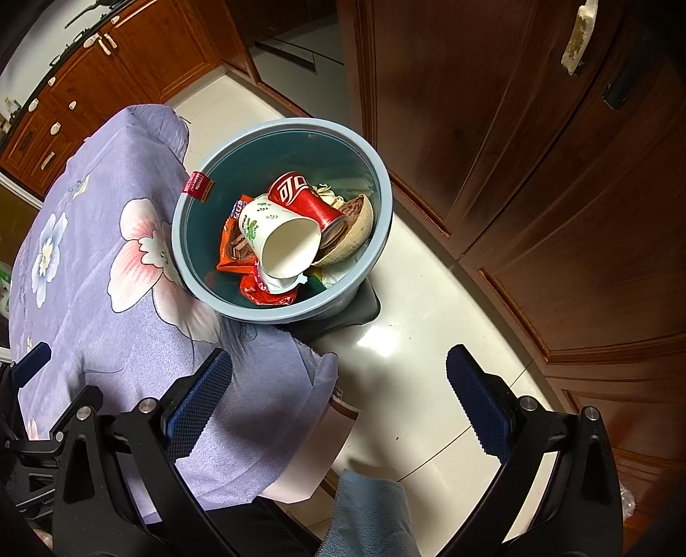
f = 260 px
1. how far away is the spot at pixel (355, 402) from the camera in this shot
58.5 centimeters.
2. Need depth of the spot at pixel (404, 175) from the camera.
52.0 centimeters.
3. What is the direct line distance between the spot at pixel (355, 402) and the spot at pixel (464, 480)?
38.4 centimeters.
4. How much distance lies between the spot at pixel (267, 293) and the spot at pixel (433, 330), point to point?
45.9 centimeters.
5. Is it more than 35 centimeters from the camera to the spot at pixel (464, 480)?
Yes.
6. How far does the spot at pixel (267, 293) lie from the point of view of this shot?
29.2 centimeters.
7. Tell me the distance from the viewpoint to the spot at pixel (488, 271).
47.9 centimeters.
